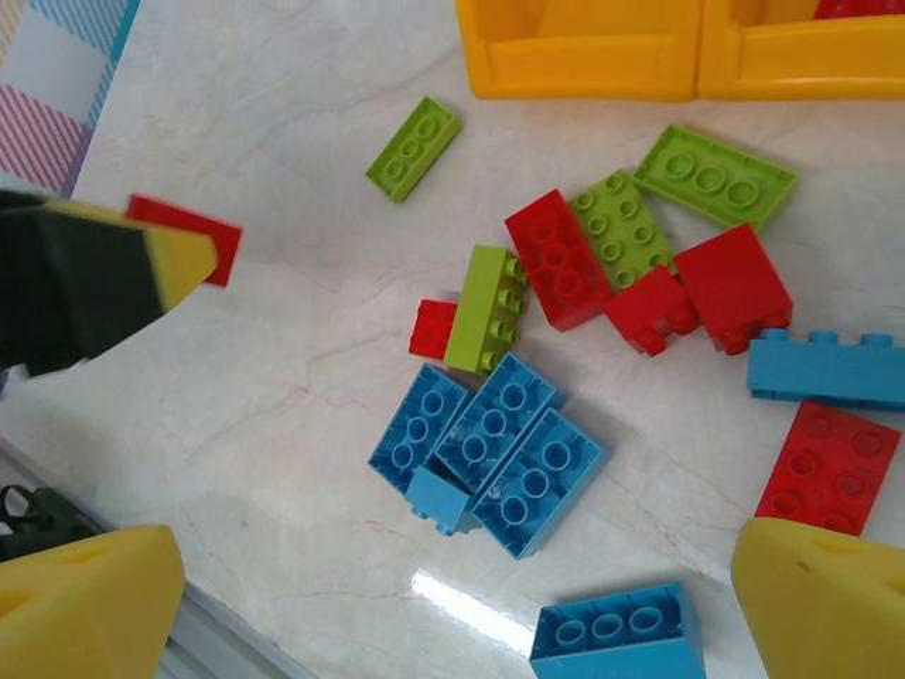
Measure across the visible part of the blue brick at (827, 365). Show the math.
Real size ≈ 2.6 cm
Edges: (825, 403), (829, 331)
Apparent size = √((829 − 825)² + (403 − 331)²) = 72 px
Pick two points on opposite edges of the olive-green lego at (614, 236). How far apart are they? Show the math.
Real size ≈ 3.0 cm
Edges: (593, 248), (652, 217)
Apparent size = √((652 − 593)² + (248 − 217)²) = 67 px
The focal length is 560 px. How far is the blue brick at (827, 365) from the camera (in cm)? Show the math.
Depth = focal length × real size ÷ apparent size = 560 × 2.6 ÷ 72 = 20.2 cm
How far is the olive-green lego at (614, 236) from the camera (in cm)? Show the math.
Depth = focal length × real size ÷ apparent size = 560 × 3.0 ÷ 67 = 25.1 cm
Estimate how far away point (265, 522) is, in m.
0.357
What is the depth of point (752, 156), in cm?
24.2
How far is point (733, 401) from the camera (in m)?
0.238
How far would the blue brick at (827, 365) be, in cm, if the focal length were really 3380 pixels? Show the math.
Depth = focal length × real size ÷ apparent size = 3380 × 2.6 ÷ 72 = 122.1 cm
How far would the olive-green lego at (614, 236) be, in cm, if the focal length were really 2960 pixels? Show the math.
Depth = focal length × real size ÷ apparent size = 2960 × 3.0 ÷ 67 = 132.5 cm
